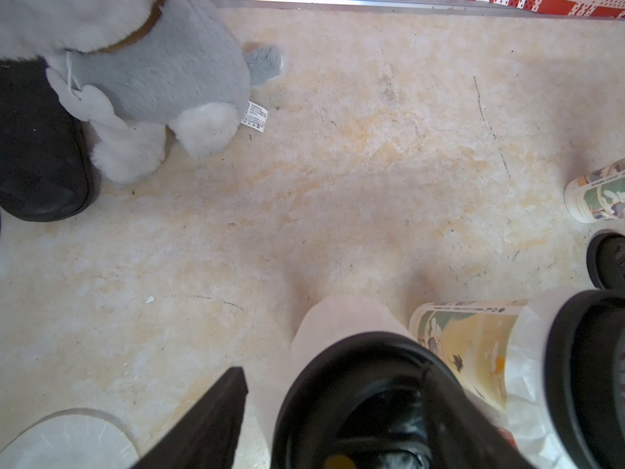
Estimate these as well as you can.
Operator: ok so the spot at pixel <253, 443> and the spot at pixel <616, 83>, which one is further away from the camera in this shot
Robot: The spot at pixel <616, 83>.
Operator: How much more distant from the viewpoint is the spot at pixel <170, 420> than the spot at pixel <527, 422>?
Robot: 128 millimeters.
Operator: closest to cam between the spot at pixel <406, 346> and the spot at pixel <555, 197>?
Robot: The spot at pixel <406, 346>.
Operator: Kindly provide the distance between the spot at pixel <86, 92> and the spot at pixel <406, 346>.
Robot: 248 millimeters.
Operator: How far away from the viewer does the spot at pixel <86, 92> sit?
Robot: 190 millimeters.
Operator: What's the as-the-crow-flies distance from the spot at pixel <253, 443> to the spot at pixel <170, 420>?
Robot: 77 millimeters.
